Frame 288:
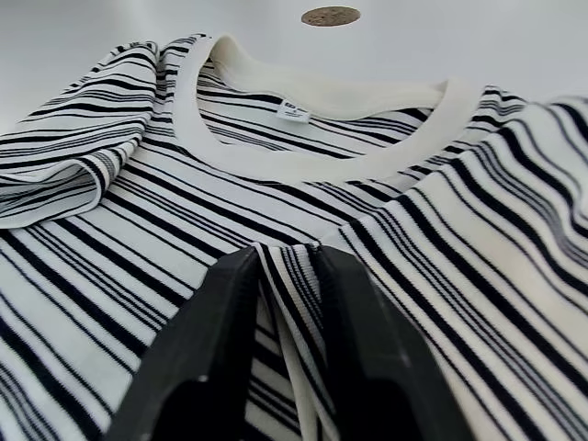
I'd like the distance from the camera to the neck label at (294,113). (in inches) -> 6.4 inches.
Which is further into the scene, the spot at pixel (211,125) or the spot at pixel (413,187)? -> The spot at pixel (211,125).
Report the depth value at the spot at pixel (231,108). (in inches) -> 6.8 inches.
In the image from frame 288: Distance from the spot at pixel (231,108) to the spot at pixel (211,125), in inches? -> 0.7 inches.
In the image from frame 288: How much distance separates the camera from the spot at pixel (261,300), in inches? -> 3.7 inches.
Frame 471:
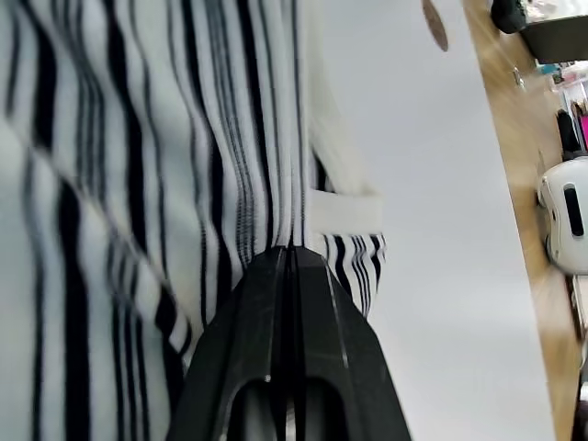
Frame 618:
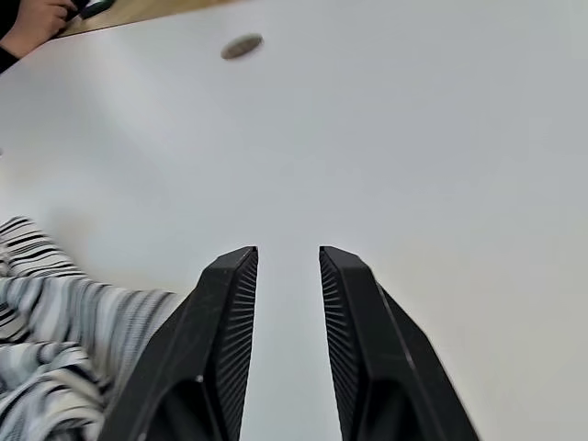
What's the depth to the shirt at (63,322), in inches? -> 7.2 inches.
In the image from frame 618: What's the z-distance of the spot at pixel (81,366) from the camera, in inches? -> 6.1 inches.
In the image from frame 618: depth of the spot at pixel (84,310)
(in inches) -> 7.1 inches.
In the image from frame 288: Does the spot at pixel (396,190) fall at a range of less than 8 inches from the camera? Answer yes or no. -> Yes.
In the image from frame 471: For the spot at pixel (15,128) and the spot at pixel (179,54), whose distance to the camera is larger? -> The spot at pixel (179,54).
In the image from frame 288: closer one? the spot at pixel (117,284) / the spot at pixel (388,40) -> The spot at pixel (117,284).
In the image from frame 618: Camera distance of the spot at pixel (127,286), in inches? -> 7.3 inches.
